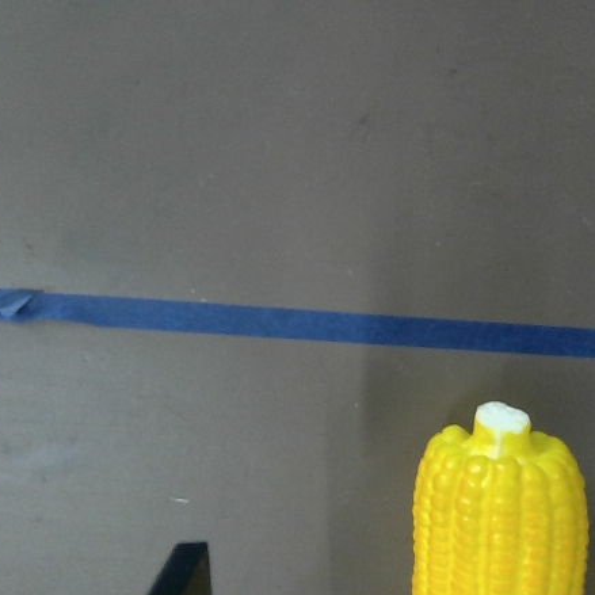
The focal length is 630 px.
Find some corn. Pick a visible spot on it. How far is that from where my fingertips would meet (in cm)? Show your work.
Where the fingertips would meet: pixel (397, 554), depth ≈ 16.0 cm
Corn: pixel (500, 500), depth ≈ 16.7 cm
Ahead = object depth - fingertip depth = 16.7 - 16.0 = 0.7 cm
Right of the fingertips ≈ 2.8 cm
Down from the fingertips ≈ -1.2 cm
Total distance = √(ahead² + right² + down²) = √(0.7² + 2.8² + (-1.2)²) = 3.1 cm
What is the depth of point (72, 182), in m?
0.194
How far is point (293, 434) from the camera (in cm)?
20.9
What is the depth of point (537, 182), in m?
0.200
